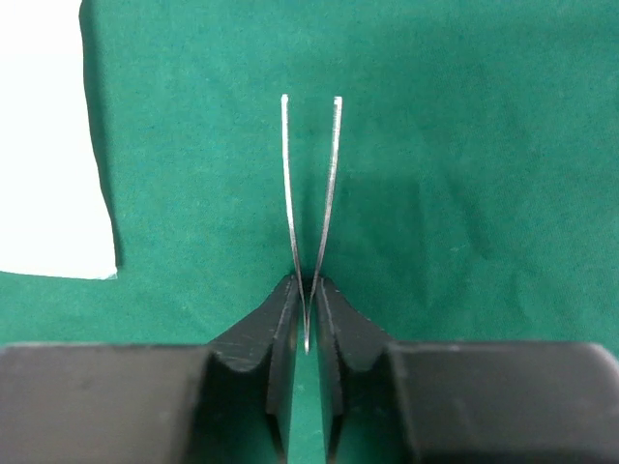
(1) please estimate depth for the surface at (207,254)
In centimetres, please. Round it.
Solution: The surface at (207,254) sits about 15 centimetres away.
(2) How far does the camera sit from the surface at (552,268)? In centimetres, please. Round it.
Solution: I'd say 14 centimetres.
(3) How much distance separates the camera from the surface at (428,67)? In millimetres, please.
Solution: Roughly 123 millimetres.
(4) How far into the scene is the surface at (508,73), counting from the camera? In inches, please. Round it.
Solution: About 5 inches from the camera.
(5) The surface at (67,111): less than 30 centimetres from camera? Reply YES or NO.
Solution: YES
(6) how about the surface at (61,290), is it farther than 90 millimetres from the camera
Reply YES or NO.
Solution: YES
